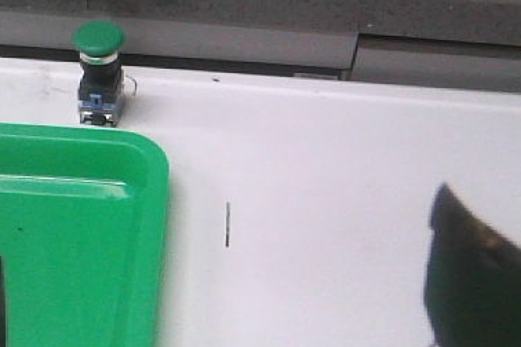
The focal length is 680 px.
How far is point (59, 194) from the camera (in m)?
0.470
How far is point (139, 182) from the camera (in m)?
0.467
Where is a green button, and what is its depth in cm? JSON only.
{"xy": [97, 39], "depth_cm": 49.4}
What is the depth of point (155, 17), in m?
0.555
